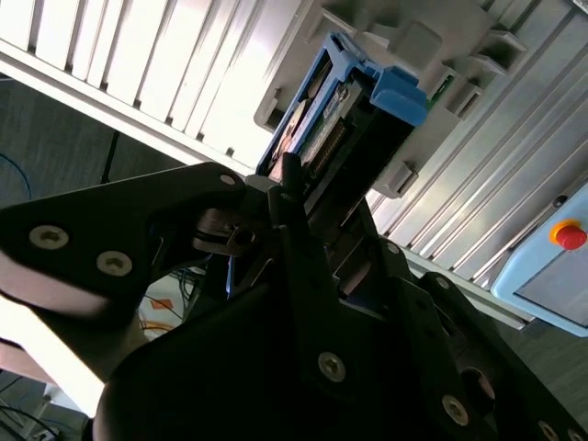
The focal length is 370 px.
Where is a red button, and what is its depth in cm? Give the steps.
Pixel: (571, 236)
Opposite edges: (562, 228), (580, 246)
Size in the image = √((580 - 562)² + (246 - 228)²) = 25 px
True size ≈ 3.0 cm
Depth = focal length · true size / size in the image = 370 · 3.0 / 25 = 44.4 cm
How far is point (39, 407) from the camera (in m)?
2.01
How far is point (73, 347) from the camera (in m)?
0.07
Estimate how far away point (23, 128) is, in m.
1.31
